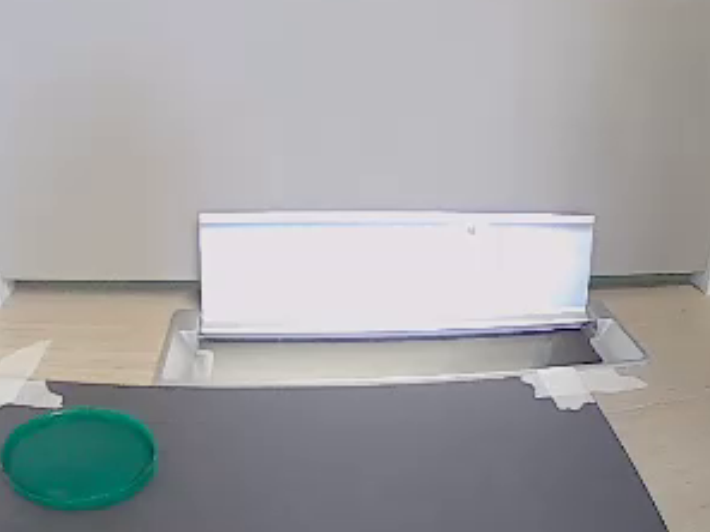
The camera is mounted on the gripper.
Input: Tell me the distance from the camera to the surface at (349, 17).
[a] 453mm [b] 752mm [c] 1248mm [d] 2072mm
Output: a
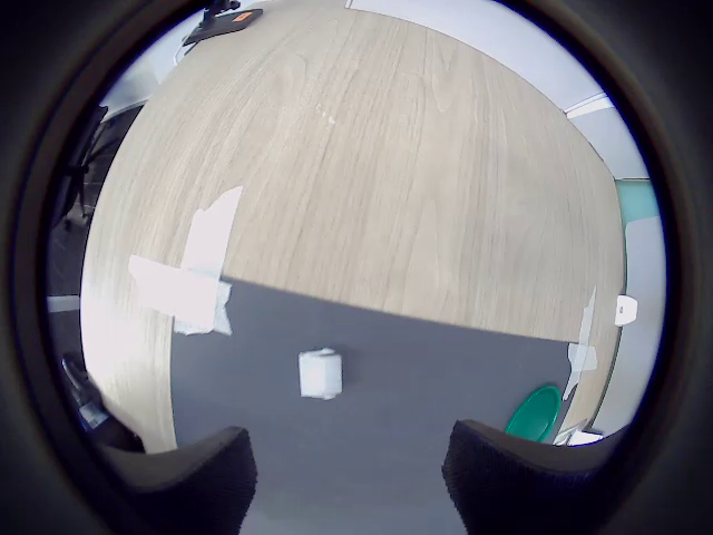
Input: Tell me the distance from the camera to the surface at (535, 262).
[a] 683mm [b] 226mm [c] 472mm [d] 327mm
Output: b
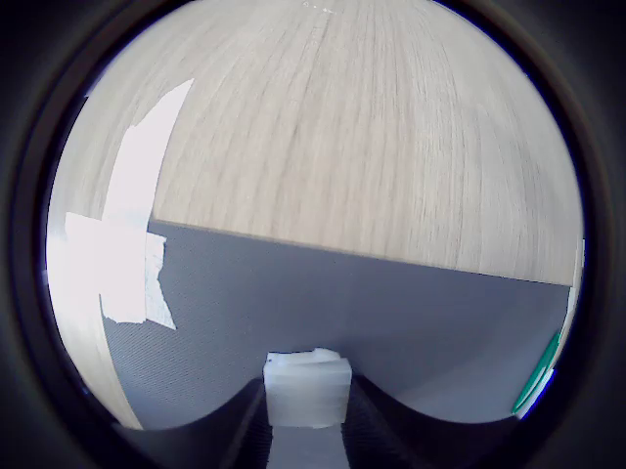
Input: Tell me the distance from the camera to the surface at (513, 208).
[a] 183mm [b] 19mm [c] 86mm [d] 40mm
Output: c
